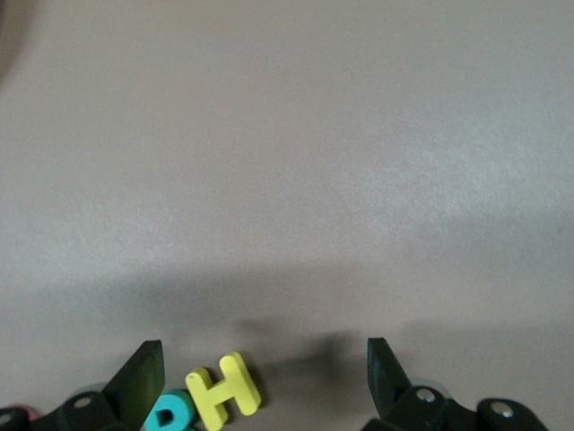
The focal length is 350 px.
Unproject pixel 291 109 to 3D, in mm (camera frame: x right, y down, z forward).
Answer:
(1, -59, 192)

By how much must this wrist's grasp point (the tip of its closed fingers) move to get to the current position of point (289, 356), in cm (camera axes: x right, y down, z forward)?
(1.1, 1.3, 1.8)

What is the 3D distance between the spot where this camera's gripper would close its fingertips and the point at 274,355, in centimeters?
2.4

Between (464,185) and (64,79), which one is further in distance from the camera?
(64,79)

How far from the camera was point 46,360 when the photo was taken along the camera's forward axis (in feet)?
0.647

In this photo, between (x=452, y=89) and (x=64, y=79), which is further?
(x=64, y=79)

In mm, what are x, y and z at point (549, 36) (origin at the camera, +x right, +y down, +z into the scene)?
(136, -94, 179)

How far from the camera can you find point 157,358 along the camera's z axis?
0.141m

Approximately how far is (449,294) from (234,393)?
0.121 metres

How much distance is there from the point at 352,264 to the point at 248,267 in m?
0.055

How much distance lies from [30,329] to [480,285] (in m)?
0.250

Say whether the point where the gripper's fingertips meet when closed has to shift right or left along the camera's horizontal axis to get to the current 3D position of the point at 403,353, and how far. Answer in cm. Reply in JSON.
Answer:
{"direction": "right", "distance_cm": 6.9}

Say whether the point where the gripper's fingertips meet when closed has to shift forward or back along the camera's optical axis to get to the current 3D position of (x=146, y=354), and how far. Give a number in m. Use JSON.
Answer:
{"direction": "back", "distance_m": 0.032}

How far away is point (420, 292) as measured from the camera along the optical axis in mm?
177

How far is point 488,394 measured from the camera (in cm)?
17.0

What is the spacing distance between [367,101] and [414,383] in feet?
0.489

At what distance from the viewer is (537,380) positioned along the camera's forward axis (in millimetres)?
168

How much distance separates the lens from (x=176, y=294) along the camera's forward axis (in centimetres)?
19.1

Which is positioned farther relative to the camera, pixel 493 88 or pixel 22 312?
pixel 22 312

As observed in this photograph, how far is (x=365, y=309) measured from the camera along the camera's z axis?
0.589ft

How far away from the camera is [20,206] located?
20.6 cm

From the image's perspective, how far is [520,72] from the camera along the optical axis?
0.180 m

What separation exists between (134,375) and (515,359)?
0.173 m

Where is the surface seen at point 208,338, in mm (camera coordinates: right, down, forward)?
(-44, 66, 188)

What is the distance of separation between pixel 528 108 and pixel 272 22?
0.146 m
